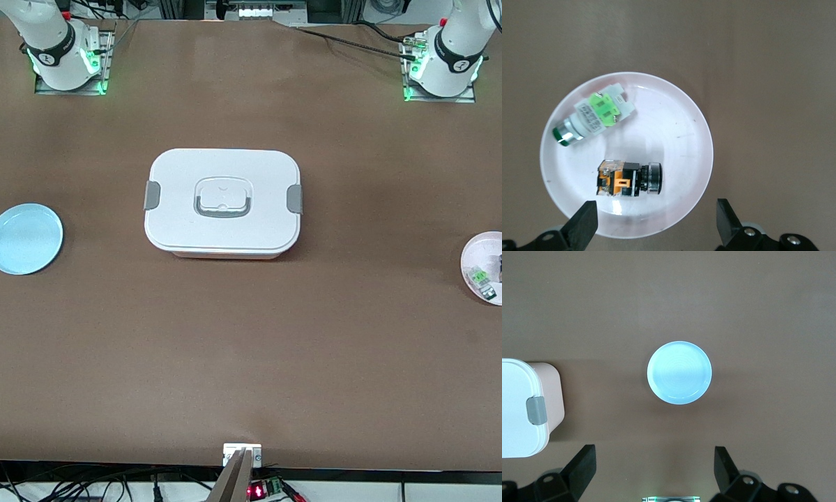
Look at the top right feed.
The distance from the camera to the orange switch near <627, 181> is 20.5 centimetres.
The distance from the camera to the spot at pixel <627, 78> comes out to 21.3 centimetres.
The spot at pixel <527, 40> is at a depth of 21.1 centimetres.
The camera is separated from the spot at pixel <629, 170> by 20.6 centimetres.
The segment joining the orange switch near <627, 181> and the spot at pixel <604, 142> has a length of 5.5 centimetres.
